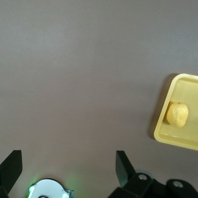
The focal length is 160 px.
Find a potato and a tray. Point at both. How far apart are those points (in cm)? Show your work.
Potato: pixel (177, 114), depth ≈ 55.6 cm
Tray: pixel (193, 142), depth ≈ 59.9 cm
Difference in the image plane ≈ 14.2 cm
Depth difference = 59.9 − 55.6 = 4.3 cm
Total distance = √(difference in the image plane² + depth difference²) = √(14.2² + 4.3²) = 14.8 cm
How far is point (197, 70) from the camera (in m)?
0.54
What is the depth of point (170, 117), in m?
0.56
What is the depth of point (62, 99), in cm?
62.8
